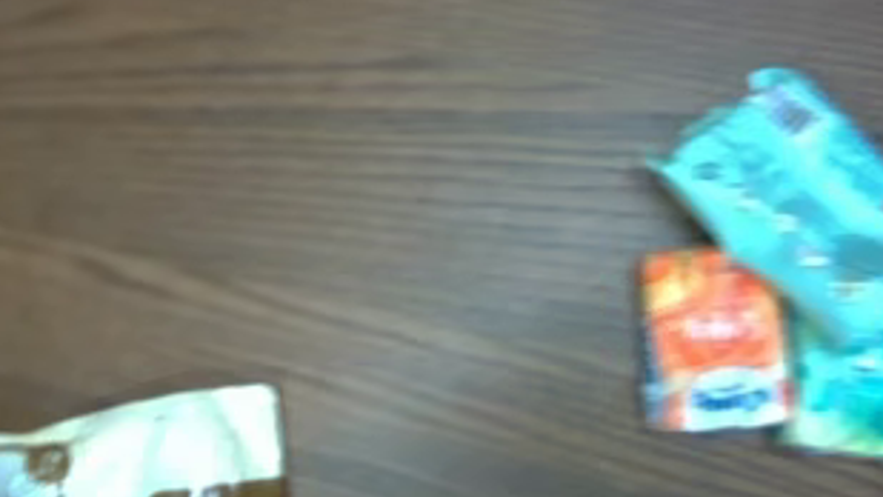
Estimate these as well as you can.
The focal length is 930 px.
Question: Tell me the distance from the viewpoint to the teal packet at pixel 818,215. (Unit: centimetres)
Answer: The depth is 35.5 cm.

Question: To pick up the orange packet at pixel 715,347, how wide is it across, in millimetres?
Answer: 53 mm, roughly.

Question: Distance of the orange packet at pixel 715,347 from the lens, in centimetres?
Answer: Maybe 37.7 cm.

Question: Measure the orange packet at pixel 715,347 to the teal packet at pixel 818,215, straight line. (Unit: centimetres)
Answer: Best guess: 6.3 cm.

